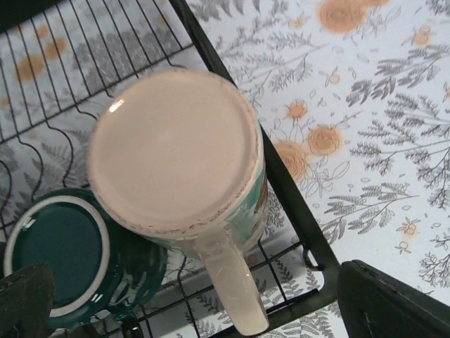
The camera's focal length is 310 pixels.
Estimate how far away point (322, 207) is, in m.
0.261
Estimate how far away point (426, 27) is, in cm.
29.0
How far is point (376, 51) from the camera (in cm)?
29.2
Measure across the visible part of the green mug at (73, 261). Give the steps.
Real span ≈ 9.7 cm
Edge pixels: (19, 220), (133, 307)
Span in pixels = √((133 - 19)² + (307 - 220)²) = 143 px
